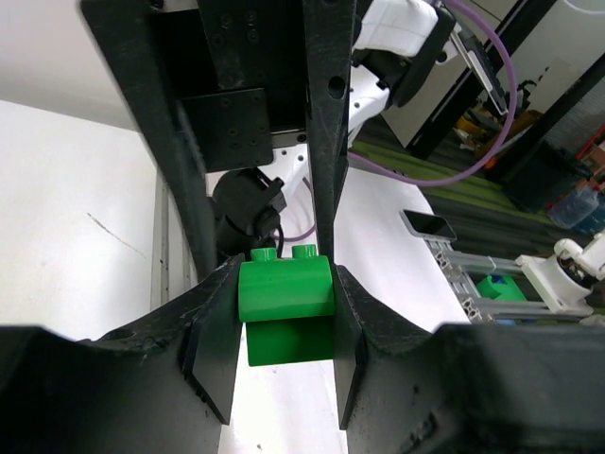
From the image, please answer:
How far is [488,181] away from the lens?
420.4cm

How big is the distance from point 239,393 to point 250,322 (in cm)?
33.7

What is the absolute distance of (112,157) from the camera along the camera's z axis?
1.924ft

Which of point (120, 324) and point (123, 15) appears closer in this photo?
point (123, 15)

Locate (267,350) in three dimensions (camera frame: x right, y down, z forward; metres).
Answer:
(-0.013, 0.043, 0.133)

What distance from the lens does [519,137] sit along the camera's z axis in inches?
157.04

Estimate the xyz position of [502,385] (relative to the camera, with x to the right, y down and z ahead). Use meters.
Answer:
(0.017, 0.013, 0.031)

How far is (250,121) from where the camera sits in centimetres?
18.9

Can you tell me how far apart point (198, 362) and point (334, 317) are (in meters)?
0.06

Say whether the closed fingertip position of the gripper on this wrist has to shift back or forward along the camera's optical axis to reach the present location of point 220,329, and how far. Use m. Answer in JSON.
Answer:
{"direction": "back", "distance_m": 0.046}

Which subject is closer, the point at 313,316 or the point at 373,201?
the point at 313,316

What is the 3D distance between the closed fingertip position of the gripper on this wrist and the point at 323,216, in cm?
3.0

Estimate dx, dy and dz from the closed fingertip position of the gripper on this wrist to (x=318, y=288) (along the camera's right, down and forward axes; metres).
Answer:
(0.011, 0.003, -0.024)

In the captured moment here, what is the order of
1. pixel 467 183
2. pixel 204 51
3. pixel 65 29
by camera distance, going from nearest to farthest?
pixel 204 51
pixel 65 29
pixel 467 183

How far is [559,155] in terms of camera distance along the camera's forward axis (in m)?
3.73

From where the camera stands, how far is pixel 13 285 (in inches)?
15.52

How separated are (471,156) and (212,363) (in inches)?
196.56

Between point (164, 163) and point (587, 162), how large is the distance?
4.89 m

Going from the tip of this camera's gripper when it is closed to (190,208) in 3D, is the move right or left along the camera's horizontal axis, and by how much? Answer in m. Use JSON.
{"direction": "left", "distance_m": 0.041}

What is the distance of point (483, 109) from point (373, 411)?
5.21 meters

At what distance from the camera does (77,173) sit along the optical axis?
20.98 inches

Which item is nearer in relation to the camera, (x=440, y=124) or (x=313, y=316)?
(x=313, y=316)

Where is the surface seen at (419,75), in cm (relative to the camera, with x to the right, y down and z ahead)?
(14.8, -19.7, 46.8)

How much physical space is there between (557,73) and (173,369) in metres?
4.59

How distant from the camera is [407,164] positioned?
11.297ft

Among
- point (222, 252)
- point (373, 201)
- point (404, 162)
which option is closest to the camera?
point (222, 252)

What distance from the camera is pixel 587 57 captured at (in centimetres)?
342.5
